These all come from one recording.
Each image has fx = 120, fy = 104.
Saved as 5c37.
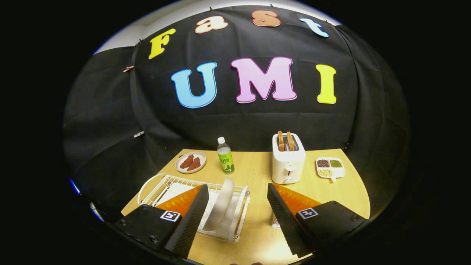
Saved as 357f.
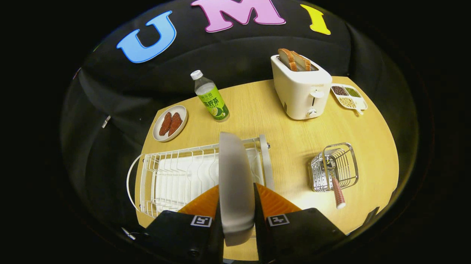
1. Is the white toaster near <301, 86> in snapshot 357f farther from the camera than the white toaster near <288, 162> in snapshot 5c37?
No
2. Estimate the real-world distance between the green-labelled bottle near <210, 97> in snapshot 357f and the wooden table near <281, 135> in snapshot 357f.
22.8 cm
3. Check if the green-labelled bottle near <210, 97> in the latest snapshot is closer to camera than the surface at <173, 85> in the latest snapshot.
Yes
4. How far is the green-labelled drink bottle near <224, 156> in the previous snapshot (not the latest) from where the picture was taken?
49.9 cm
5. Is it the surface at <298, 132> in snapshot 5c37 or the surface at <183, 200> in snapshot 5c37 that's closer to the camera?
The surface at <183, 200> in snapshot 5c37
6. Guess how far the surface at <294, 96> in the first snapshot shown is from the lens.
58.3 cm
